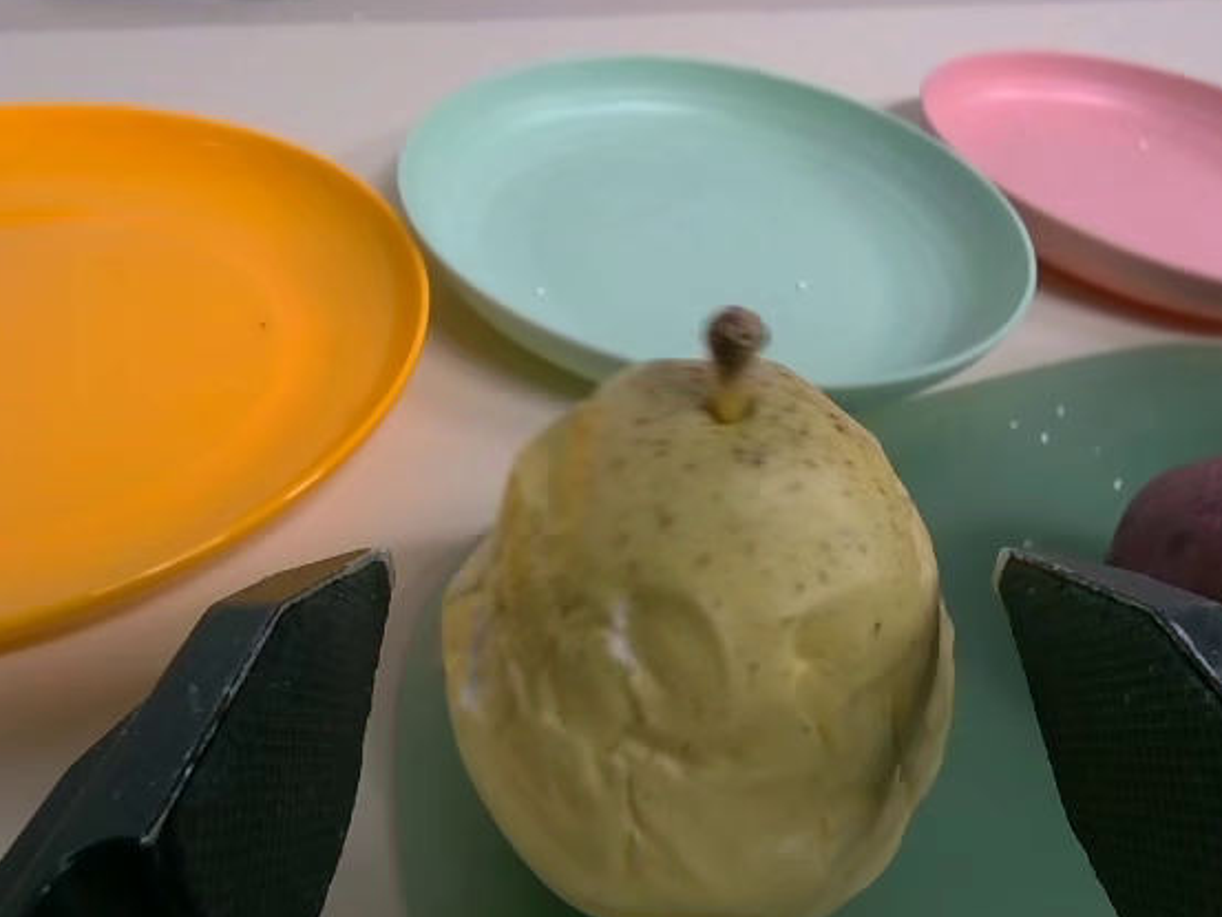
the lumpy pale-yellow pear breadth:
6.0 cm
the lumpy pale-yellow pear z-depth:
8.4 cm
